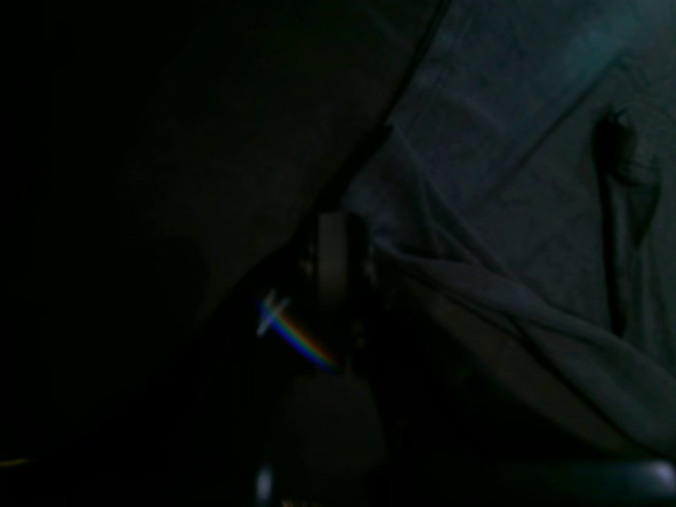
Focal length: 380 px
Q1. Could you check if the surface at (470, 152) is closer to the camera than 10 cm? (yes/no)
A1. No

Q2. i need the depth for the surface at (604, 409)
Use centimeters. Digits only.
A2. 29.9

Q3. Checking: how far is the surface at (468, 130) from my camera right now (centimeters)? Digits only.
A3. 22.7

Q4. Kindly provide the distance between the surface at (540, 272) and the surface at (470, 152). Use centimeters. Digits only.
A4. 10.0

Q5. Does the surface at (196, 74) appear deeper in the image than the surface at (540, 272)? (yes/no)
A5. No

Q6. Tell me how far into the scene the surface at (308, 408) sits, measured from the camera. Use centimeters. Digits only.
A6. 18.3

